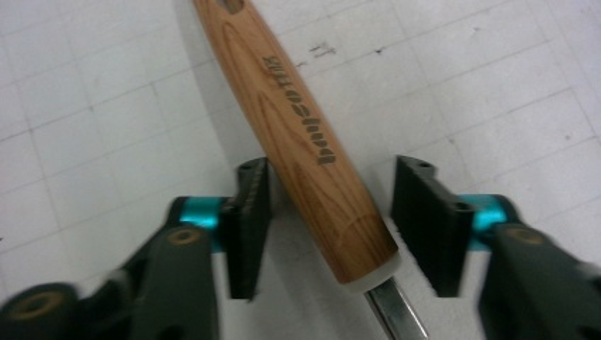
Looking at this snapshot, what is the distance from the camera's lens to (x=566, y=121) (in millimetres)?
110

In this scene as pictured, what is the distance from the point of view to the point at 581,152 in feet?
0.36

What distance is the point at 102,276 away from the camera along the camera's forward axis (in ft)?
0.35

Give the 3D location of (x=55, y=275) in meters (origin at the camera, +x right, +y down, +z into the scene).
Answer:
(-0.085, 0.037, 0.107)

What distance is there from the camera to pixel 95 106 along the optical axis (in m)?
0.11

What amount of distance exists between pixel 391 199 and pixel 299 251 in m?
0.04

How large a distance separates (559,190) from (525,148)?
0.061 feet

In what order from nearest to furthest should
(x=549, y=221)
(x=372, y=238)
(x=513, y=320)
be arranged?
(x=513, y=320), (x=372, y=238), (x=549, y=221)

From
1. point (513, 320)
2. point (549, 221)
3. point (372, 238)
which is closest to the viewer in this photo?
point (513, 320)

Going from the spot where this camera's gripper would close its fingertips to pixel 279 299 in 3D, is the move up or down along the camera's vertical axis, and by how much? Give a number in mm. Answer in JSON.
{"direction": "down", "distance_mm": 38}

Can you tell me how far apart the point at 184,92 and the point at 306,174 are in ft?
0.20

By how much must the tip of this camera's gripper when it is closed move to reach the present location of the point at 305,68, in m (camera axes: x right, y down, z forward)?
(-0.007, -0.044, 0.001)

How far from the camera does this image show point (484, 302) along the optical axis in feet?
0.21

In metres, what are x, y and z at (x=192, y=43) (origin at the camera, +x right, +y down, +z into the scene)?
(-0.041, -0.048, 0.115)

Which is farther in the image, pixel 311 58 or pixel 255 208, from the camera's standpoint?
pixel 311 58

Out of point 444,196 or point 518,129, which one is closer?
point 444,196

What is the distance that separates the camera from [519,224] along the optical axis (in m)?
0.07

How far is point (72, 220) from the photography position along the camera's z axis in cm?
10.9

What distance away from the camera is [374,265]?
81 millimetres

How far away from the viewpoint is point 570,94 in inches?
4.37

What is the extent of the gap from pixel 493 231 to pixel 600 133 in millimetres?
84

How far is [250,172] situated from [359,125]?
0.05m

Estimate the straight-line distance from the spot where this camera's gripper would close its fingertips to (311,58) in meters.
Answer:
0.05

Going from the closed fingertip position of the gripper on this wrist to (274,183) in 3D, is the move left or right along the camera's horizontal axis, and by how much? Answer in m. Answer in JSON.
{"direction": "left", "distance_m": 0.018}

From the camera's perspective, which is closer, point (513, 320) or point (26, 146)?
point (513, 320)

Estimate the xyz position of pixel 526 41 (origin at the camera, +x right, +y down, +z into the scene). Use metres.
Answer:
(0.084, -0.047, 0.113)

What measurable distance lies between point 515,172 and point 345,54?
0.07 meters
